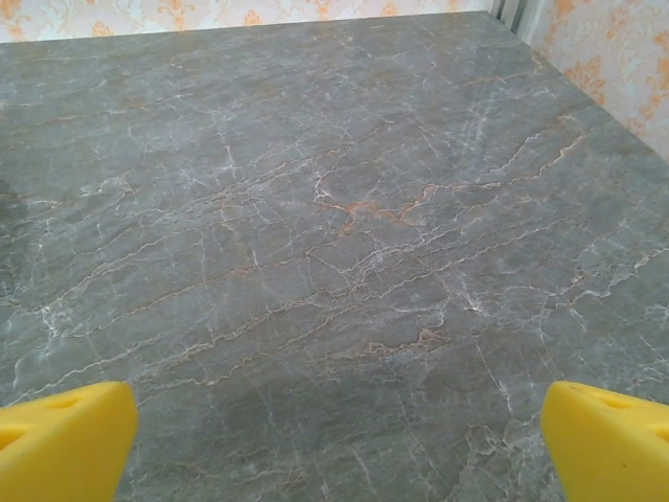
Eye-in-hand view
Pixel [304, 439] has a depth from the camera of 15 centimetres.
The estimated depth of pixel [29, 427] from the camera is 7 centimetres.
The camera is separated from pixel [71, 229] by 21 centimetres.
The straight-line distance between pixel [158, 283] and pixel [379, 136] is 17 centimetres.
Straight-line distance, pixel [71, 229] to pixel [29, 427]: 17 centimetres.
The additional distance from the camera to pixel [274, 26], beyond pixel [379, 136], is 11 centimetres.
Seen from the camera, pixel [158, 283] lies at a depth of 19 centimetres.
